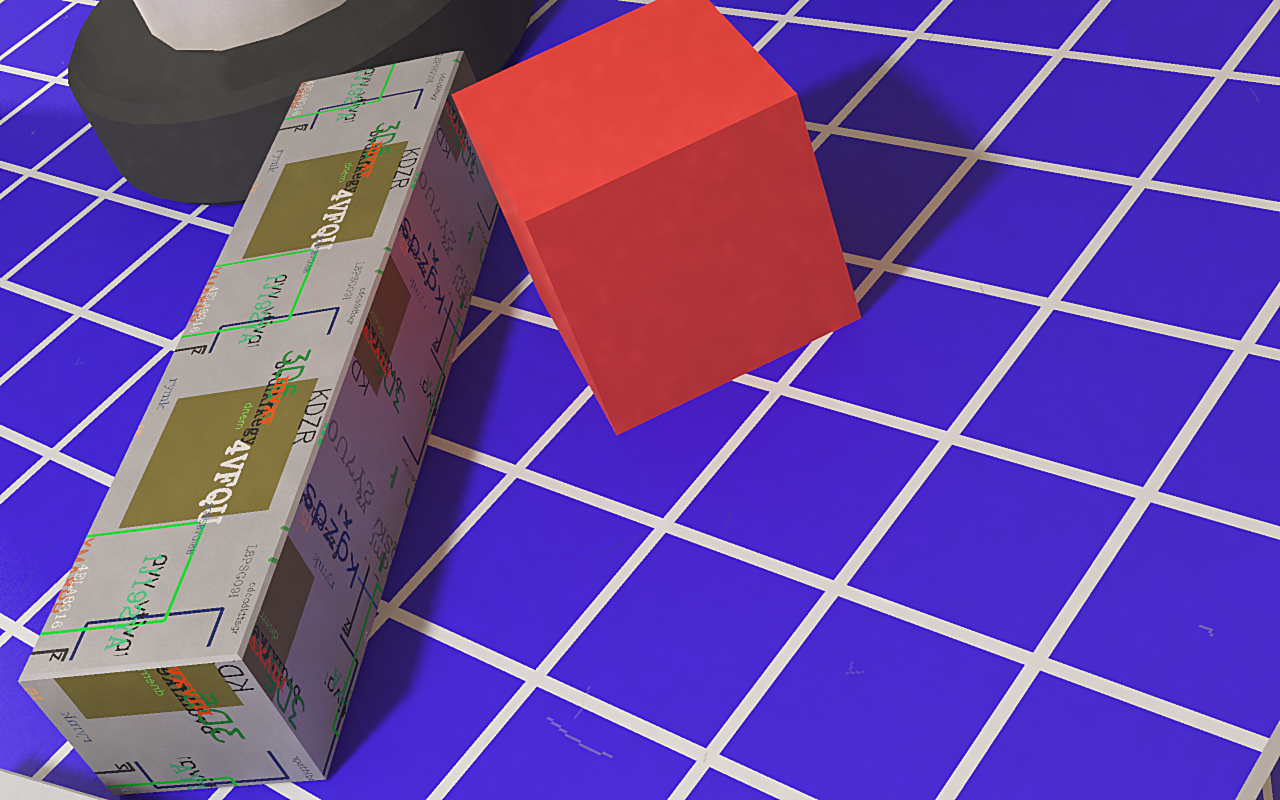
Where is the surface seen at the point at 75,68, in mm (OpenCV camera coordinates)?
(-163, -96, 508)

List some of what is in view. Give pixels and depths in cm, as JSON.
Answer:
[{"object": "box", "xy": [277, 451], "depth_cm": 34.2}]

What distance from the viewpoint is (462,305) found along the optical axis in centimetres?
41.9

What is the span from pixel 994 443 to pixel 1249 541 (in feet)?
0.175

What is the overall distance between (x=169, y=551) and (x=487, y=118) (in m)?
0.111

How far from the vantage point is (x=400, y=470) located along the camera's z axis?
374 mm

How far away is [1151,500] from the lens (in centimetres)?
31.7

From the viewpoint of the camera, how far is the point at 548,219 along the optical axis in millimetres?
338

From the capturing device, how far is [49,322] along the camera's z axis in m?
0.478

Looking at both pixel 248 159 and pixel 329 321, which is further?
pixel 248 159

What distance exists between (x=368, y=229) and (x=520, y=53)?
13.5 cm

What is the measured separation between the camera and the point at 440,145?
0.419 meters

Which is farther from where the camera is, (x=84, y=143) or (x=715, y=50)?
(x=84, y=143)

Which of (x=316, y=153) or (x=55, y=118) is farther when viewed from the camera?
(x=55, y=118)

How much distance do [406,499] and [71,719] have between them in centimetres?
8.4

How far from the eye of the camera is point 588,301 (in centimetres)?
35.2

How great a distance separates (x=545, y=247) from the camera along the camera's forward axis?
34.1 centimetres

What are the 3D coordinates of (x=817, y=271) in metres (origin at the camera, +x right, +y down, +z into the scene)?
(0.037, -0.027, 0.367)
